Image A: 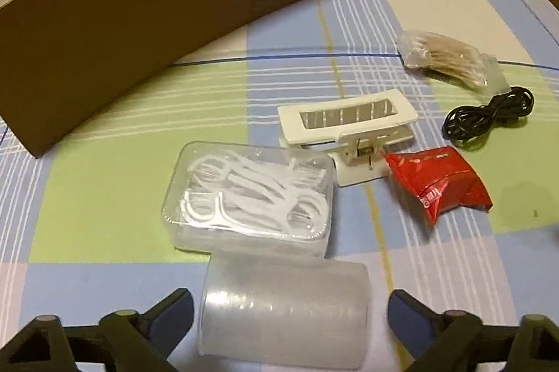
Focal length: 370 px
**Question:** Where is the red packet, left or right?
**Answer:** Right

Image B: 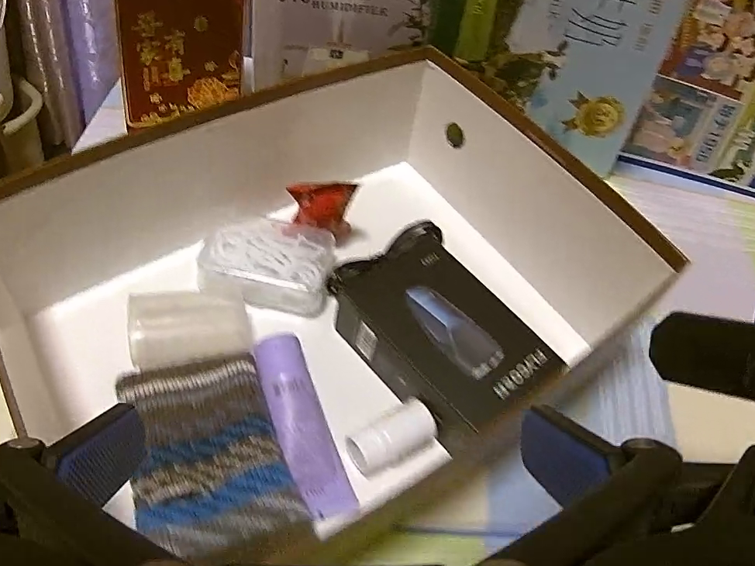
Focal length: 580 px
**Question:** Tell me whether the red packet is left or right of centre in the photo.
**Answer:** Left

